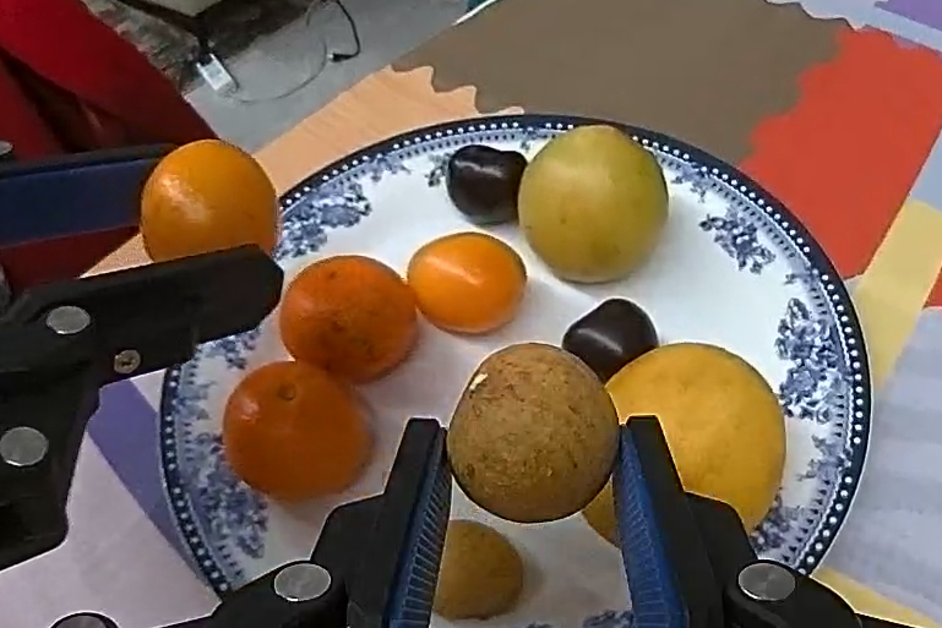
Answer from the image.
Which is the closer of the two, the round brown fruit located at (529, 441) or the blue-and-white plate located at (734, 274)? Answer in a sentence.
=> Looking at the round brown fruit located at (529, 441) and the blue-and-white plate located at (734, 274), the camera sits closer to the round brown fruit.
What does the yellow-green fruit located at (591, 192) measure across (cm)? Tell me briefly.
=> Measured across, the yellow-green fruit located at (591, 192) comes to 4.8cm.
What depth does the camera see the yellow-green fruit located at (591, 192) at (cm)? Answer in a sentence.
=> From the viewpoint of this photo, the yellow-green fruit located at (591, 192) is 23.2cm away.
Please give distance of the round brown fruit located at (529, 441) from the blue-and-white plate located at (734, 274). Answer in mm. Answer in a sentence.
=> The direct distance between the round brown fruit located at (529, 441) and the blue-and-white plate located at (734, 274) works out to 154mm.
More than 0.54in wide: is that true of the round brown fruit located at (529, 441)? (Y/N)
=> Y.
